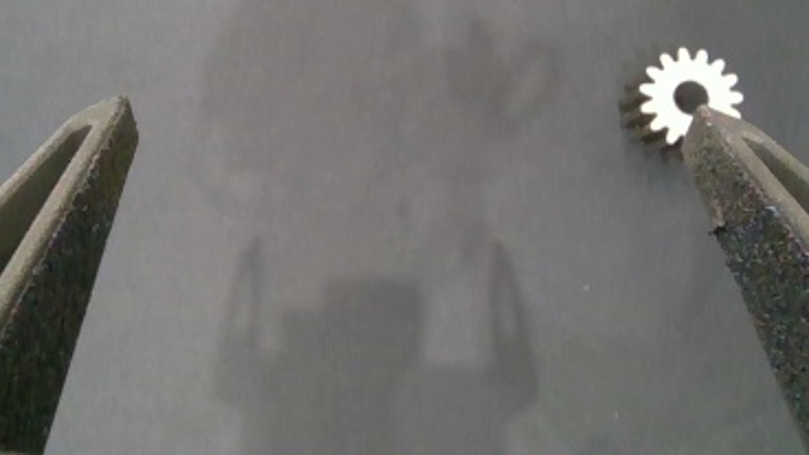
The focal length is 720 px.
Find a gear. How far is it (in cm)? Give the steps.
Position in the image: (686, 82)
Opposite edges: (625, 126), (723, 72)
Size in pixels = √((723 − 625)² + (126 − 72)²) = 112 px
True size ≈ 4.4 cm
Depth = focal length × true size ÷ size in pixels = 720 × 4.4 ÷ 112 = 28.3 cm
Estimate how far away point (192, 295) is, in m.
0.305
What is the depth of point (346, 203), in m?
0.311
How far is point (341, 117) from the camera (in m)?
0.317
